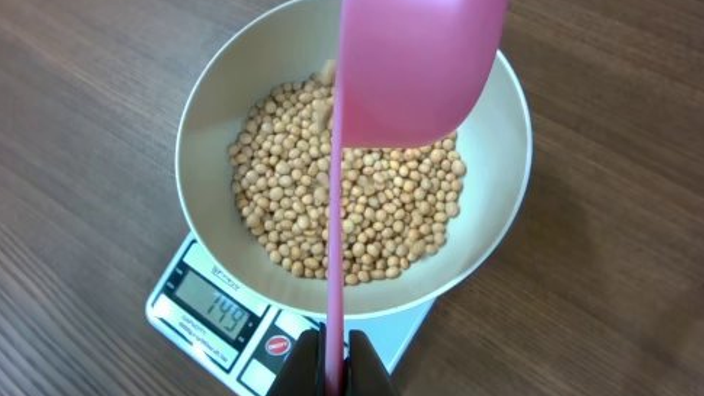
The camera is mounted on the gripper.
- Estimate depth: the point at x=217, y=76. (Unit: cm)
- 24.5 centimetres
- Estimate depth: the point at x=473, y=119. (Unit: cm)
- 25.5 centimetres
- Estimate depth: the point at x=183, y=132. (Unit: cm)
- 23.3 centimetres
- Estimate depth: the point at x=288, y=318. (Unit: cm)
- 28.0 centimetres
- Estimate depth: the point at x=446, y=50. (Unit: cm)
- 10.5 centimetres
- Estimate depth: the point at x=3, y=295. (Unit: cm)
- 32.9 centimetres
